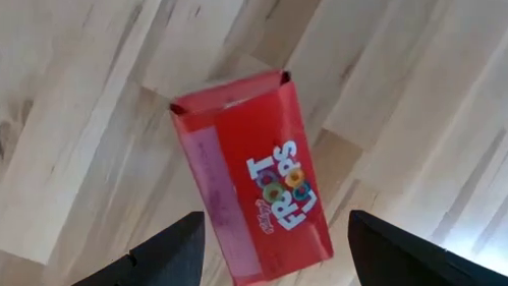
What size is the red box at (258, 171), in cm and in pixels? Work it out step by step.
Physical span ≈ 6.9 cm
Endpoints: (226, 83), (295, 270)
Apparent span = √((295 − 226)² + (270 − 83)²) = 199 px
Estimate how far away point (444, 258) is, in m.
0.071
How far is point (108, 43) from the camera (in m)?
0.202
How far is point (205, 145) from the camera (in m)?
0.102
